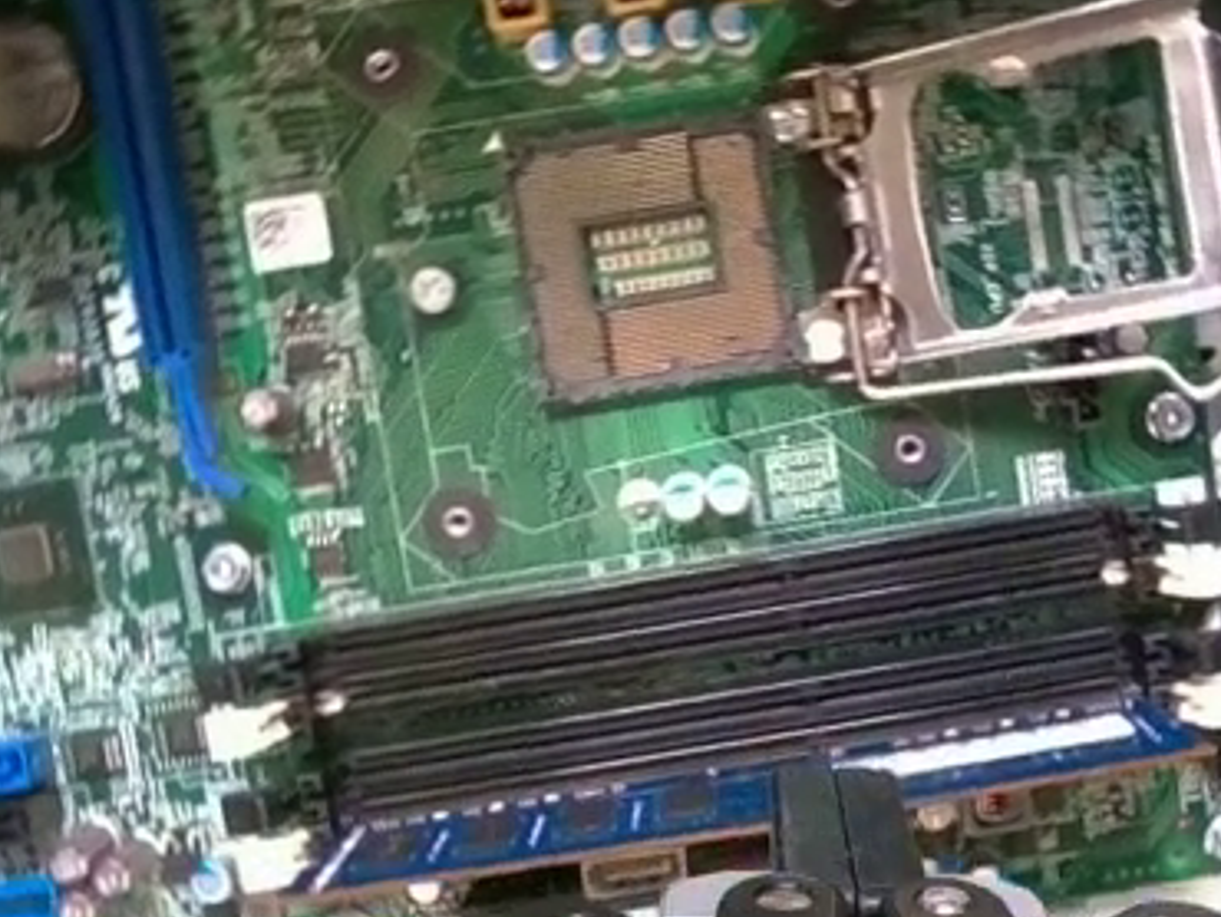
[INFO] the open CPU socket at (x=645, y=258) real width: 4.0 centimeters
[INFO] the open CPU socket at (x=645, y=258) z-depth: 21.3 centimeters
